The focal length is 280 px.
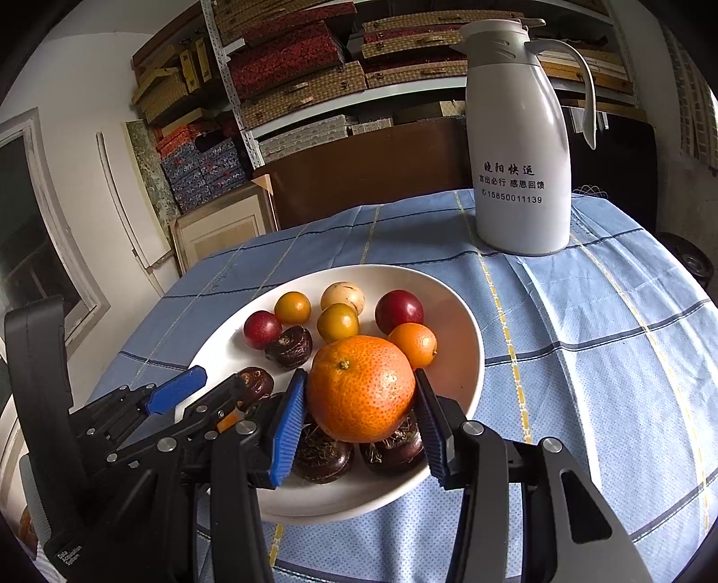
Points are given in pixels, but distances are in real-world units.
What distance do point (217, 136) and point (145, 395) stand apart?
1.511 m

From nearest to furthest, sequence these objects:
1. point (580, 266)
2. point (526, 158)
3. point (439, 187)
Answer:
point (526, 158) → point (580, 266) → point (439, 187)

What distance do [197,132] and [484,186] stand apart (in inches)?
59.49

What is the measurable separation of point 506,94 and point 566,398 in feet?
0.978

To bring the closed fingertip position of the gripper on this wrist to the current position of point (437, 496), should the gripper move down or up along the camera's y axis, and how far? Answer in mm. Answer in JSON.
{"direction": "down", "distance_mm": 77}

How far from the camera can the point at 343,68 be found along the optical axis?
0.761 m

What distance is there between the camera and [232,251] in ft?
1.915

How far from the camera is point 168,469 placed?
0.053 meters

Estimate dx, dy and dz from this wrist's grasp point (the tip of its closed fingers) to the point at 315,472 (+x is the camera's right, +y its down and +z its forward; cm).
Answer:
(-2.7, 5.7, 0.5)

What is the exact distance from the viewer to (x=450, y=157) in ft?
3.018

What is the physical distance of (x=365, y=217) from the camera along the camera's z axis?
513 mm

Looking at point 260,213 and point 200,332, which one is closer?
point 200,332

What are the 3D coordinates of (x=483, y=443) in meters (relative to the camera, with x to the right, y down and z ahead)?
(0.036, 0.041, 0.069)

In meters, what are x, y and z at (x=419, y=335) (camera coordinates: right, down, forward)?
(0.040, 0.020, 0.188)

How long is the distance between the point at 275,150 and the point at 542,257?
114.5 centimetres

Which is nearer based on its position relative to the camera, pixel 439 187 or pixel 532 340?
pixel 532 340

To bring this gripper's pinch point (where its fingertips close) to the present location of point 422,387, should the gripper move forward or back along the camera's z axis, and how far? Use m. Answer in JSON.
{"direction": "back", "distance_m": 0.024}

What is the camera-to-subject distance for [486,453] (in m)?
0.065

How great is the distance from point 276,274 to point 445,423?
0.389 meters

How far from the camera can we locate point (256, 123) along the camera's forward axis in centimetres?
92.5

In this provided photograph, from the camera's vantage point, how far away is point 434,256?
34.4 cm

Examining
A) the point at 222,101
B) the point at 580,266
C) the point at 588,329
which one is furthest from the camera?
the point at 222,101

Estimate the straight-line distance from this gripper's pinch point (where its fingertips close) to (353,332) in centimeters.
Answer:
10.2

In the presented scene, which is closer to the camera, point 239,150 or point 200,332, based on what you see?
point 200,332

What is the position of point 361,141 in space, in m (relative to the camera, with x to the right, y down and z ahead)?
(0.000, -0.645, 0.947)

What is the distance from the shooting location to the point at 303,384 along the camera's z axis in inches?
4.29

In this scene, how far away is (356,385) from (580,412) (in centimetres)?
16.2
